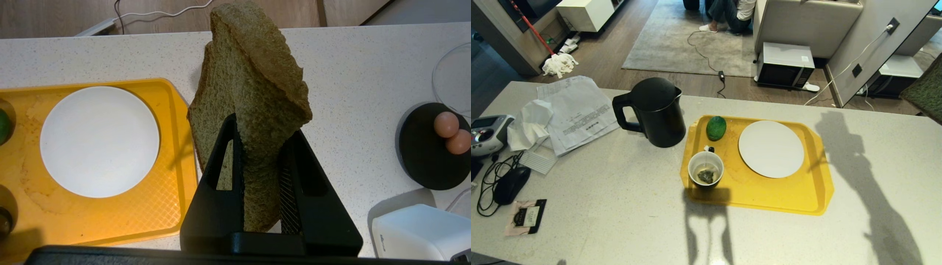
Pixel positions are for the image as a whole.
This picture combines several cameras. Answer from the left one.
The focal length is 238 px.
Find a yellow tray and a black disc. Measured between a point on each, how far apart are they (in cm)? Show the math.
Yellow tray: at (110, 217), depth: about 43.6 cm
Black disc: at (426, 161), depth: about 51.1 cm
Gap across the image: about 65.6 cm
Depth gap = 51.1 - 43.6 = 7.5 cm
Distance = sqrt(gap across the image^2 + depth gap^2) = sqrt(65.6^2 + 7.5^2) = 66.0 cm
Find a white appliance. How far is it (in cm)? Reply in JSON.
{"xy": [415, 232], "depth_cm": 39.7}
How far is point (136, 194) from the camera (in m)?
0.444
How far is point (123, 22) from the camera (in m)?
1.095
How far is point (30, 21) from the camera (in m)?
1.061
